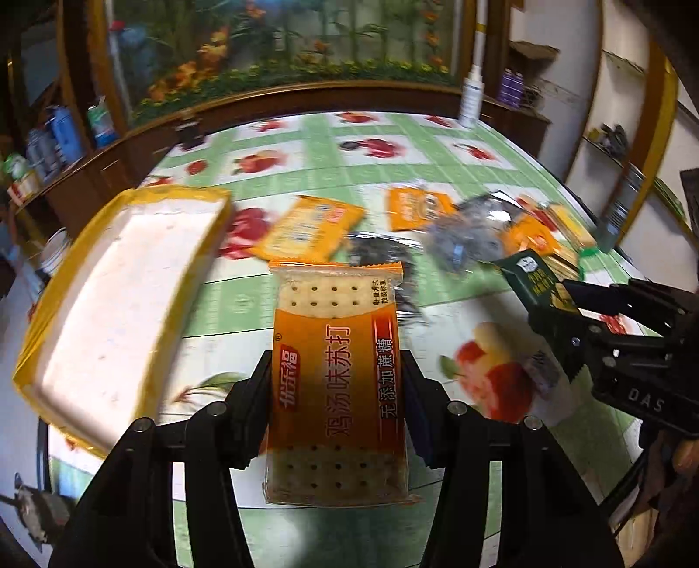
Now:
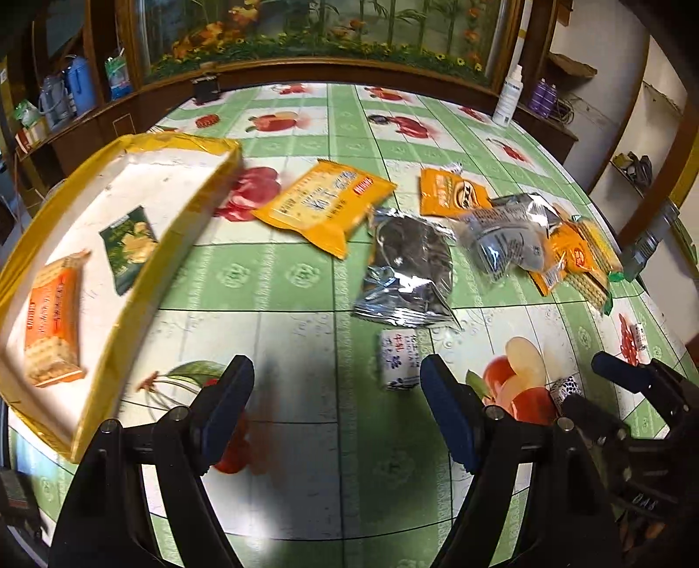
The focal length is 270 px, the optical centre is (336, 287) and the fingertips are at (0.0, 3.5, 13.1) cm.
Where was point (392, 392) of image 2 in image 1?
[376, 382]
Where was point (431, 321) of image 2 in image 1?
[403, 319]
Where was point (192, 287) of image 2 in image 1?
[208, 316]
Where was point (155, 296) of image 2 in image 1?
[179, 327]
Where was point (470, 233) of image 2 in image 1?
[433, 241]
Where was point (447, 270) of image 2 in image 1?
[411, 276]
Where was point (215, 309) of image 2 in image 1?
[230, 332]
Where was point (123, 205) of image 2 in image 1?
[135, 253]
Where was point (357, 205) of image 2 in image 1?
[333, 233]
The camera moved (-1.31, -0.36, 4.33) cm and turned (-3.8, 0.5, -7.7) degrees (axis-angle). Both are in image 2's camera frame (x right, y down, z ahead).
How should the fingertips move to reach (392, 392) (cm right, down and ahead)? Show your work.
Match in image 1: (376, 382)
Lens distortion: too large to triangulate
Depth ~ 14.0 cm
Right of the camera ~ 3.1 cm
Down from the camera ~ 5.9 cm
From the fingertips = (right, down, depth) - fingertips = (3.1, 5.9, 14.0) - (0.0, 3.5, 13.1) = (3.1, 2.4, 0.9) cm
Between the fingers? no
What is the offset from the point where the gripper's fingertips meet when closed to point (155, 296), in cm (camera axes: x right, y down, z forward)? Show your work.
Match in image 1: (179, 327)
Lens distortion: too large to triangulate
Depth ~ 14.9 cm
Right of the camera ~ -11.9 cm
Down from the camera ~ 0.6 cm
From the fingertips = (right, down, depth) - fingertips = (-11.9, 0.6, 14.9) - (0.0, 3.5, 13.1) = (-11.9, -2.9, 1.8) cm
Between the fingers? no
